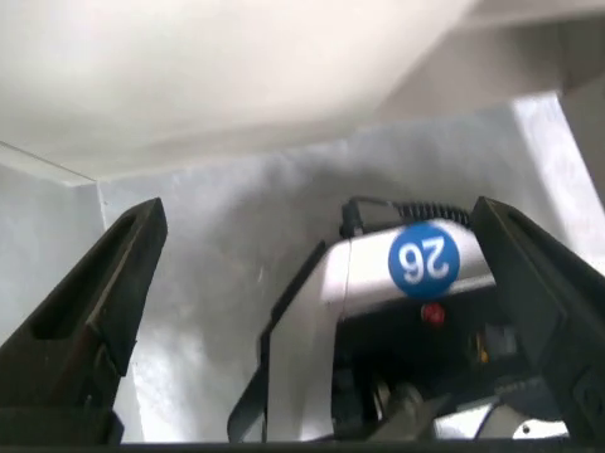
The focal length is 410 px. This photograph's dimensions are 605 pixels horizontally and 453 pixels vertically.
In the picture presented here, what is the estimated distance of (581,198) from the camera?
84.1cm

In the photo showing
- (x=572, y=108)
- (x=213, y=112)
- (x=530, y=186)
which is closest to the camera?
(x=213, y=112)

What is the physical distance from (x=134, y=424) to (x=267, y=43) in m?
0.68

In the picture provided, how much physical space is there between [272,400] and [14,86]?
442mm

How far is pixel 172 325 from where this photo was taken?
73.4cm

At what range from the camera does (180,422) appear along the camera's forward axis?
739mm

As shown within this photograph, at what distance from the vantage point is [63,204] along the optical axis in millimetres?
568

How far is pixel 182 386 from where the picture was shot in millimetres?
736

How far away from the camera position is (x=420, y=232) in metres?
0.54

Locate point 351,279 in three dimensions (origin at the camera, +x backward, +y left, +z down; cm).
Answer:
(-52.9, -6.2, 6.9)

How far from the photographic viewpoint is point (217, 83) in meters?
0.33

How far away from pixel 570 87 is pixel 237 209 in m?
0.61

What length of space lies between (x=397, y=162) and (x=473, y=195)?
165 mm

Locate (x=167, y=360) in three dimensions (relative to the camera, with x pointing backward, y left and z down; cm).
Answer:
(-73.2, 24.6, 24.4)

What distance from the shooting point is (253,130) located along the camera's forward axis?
1.653ft

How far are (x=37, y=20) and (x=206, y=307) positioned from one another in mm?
603

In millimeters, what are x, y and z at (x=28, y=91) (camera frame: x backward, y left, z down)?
(-266, 183, -90)

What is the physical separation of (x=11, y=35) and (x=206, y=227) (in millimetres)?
551

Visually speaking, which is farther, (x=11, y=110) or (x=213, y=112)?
(x=213, y=112)

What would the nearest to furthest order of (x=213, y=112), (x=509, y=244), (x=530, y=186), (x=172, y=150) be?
(x=509, y=244)
(x=213, y=112)
(x=172, y=150)
(x=530, y=186)

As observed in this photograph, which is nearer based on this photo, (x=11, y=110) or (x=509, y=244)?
(x=509, y=244)

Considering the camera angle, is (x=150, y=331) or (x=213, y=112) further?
(x=150, y=331)

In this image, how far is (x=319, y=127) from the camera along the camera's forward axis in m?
0.57
